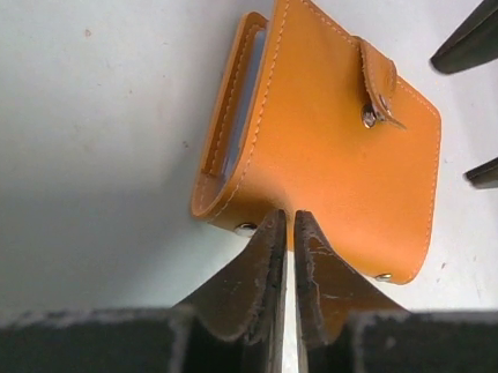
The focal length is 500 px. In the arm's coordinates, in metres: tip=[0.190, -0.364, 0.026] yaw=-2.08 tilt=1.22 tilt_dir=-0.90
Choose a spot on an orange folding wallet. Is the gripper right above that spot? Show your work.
Orange folding wallet: at (324, 133)
Where the gripper would land: (247, 225)
Gap right in the image ≈ 0.011 m
Gap up in the image ≈ 0.029 m
Image right, in the arm's axes = (cos(yaw), sin(yaw)) = (cos(-2.08), sin(-2.08)) = (-0.487, -0.873)
Image up, in the arm's axes = (-sin(yaw), cos(yaw)) = (0.873, -0.487)
Move = gap right * image right + gap up * image up = 0.011 * (-0.487, -0.873) + 0.029 * (0.873, -0.487) = (0.020, -0.024) m
New position = tip + move = (0.190, -0.364) + (0.020, -0.024) = (0.210, -0.388) m
Distance to move = sqrt(0.020^2 + (-0.024)^2) = 0.031 m
Lined up (within 0.02 m)? 0.031 >= 0.02, so no
